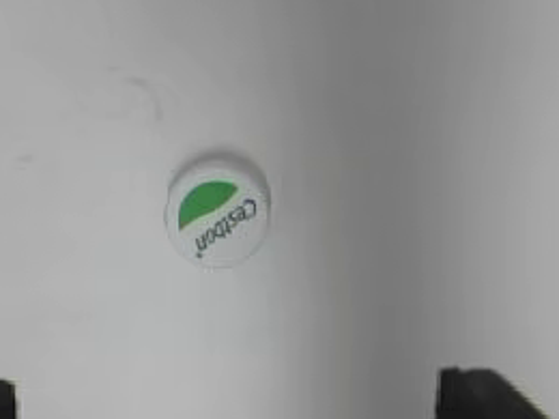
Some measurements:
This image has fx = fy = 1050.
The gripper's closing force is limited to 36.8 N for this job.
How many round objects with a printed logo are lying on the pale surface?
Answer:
There is one round object with a printed logo.
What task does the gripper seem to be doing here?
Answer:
Possibly picking up a bottle cap
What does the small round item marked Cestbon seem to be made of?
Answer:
White plastic
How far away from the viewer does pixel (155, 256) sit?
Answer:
Around 31.3 centimetres.
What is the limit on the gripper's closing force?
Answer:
The closing force is limited to 36.8 N.
